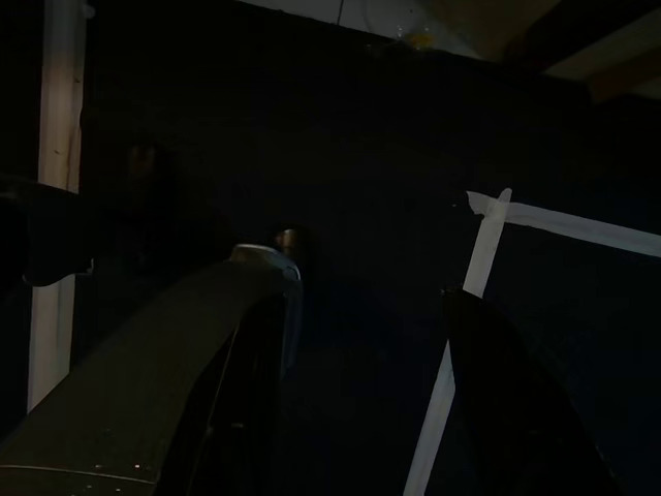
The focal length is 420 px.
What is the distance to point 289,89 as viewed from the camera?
1.970 ft

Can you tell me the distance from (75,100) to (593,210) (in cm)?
78.2

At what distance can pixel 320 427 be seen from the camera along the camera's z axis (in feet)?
2.255

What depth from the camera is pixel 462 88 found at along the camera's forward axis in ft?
1.962

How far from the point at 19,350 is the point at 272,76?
601 millimetres

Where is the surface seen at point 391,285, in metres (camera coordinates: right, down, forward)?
(0.096, 0.066, 0.648)

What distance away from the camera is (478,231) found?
63.1 cm

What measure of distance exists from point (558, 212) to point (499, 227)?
0.296 ft

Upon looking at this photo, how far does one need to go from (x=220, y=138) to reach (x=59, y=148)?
243mm

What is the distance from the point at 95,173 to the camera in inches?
24.68

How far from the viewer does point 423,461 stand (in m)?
0.692

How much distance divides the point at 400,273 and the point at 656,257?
15.39 inches

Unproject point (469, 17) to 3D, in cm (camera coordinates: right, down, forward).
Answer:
(19.6, -31.7, 58.5)

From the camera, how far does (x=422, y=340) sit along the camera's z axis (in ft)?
2.170

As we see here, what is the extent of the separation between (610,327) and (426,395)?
30.8 centimetres

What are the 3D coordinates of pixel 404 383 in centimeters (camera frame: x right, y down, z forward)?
(12.0, 22.6, 67.3)

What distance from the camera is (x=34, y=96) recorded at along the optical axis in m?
0.610

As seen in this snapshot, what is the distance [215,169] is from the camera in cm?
62.2
